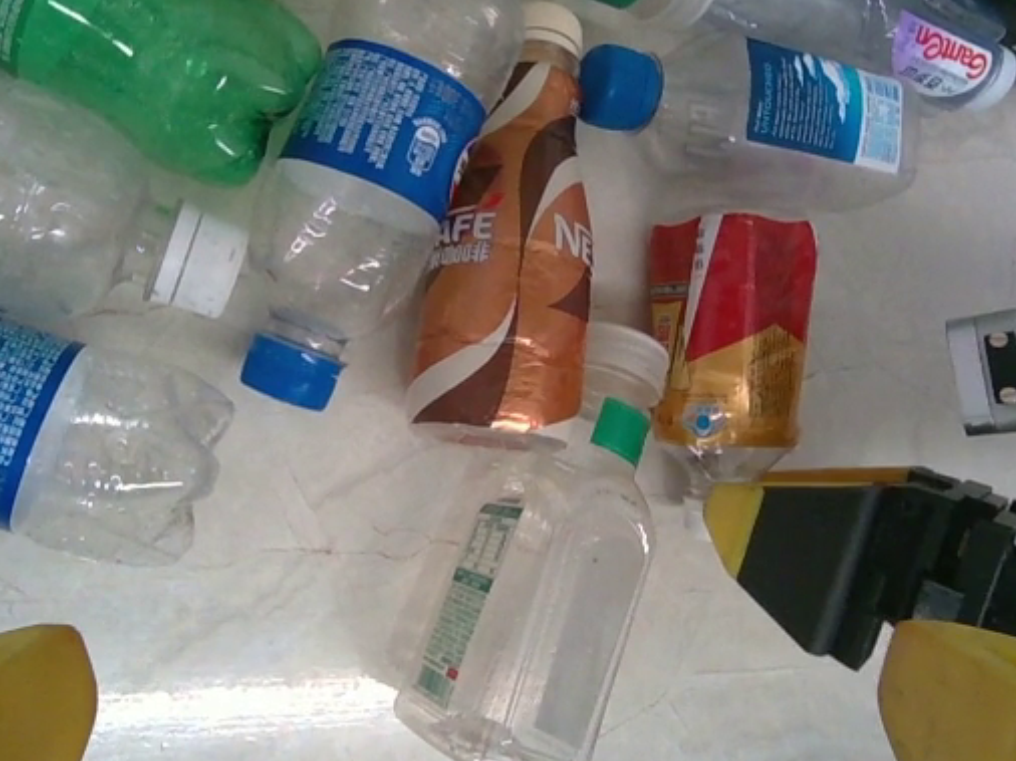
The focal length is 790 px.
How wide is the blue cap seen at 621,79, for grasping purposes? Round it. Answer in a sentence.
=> For the blue cap seen at 621,79, the width is 3 cm.
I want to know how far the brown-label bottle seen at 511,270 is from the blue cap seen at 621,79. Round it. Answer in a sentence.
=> The Euclidean distance from the brown-label bottle seen at 511,270 to the blue cap seen at 621,79 measures 9 cm.
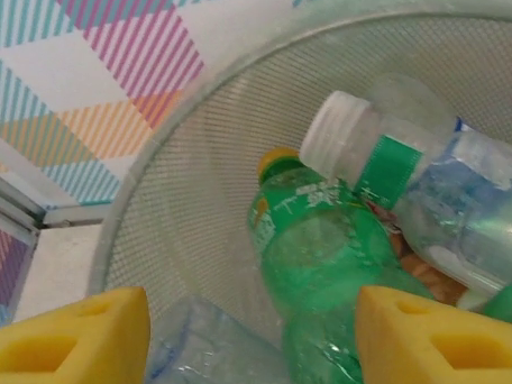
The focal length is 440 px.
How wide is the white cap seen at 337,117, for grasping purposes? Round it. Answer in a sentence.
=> For the white cap seen at 337,117, the width is 2 cm.
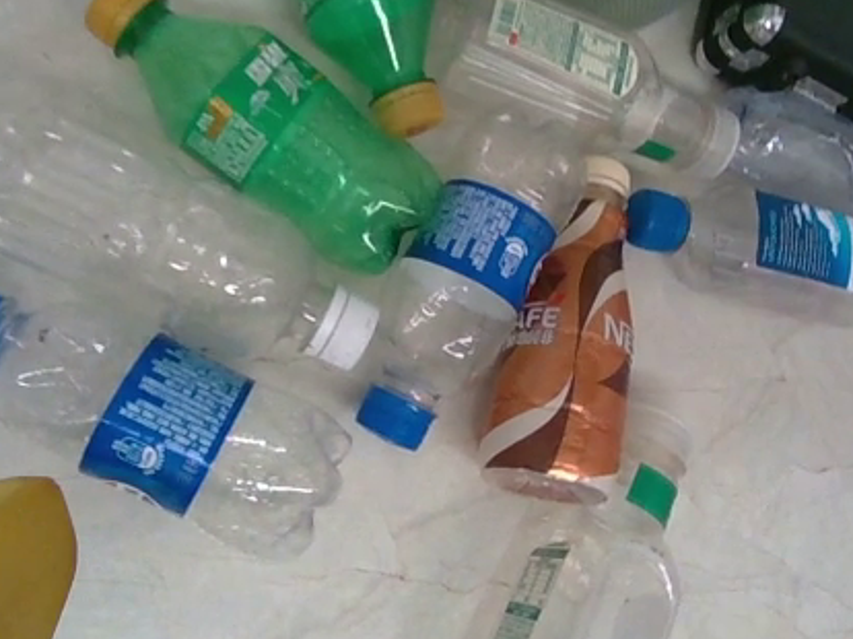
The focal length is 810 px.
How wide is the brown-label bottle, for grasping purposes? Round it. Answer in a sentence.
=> For the brown-label bottle, the width is 5 cm.
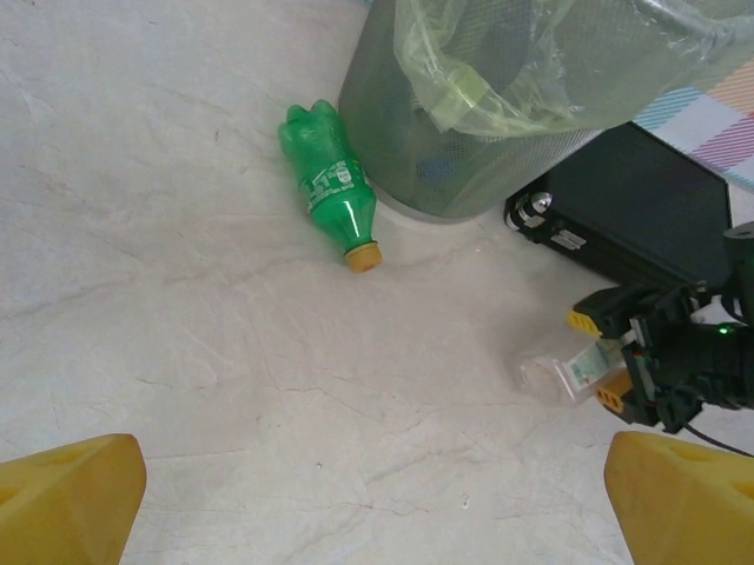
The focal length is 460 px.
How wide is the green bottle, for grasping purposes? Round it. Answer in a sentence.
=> For the green bottle, the width is 5 cm.
